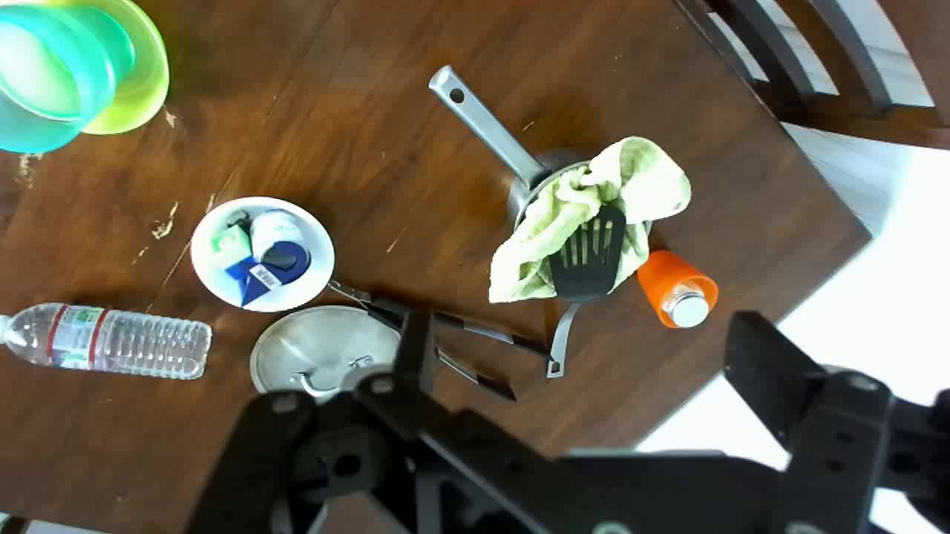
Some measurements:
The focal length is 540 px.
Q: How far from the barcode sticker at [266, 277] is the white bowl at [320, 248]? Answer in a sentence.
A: The distance of the white bowl at [320, 248] from the barcode sticker at [266, 277] is about 0.065 meters.
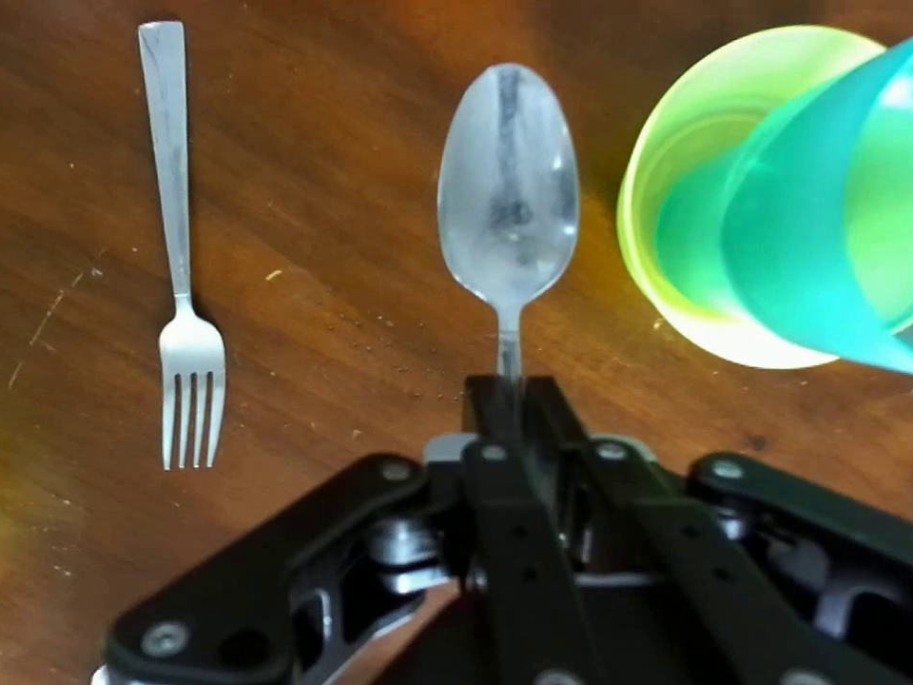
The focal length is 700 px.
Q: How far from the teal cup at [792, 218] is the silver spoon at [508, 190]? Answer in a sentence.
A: The distance of the silver spoon at [508, 190] from the teal cup at [792, 218] is about 0.072 meters.
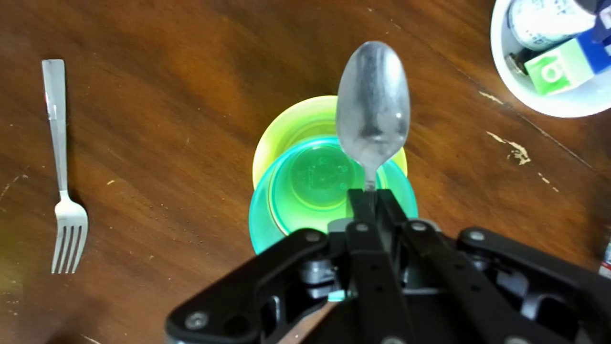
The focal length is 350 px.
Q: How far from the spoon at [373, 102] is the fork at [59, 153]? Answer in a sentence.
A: The distance of the fork at [59, 153] from the spoon at [373, 102] is about 0.292 meters.
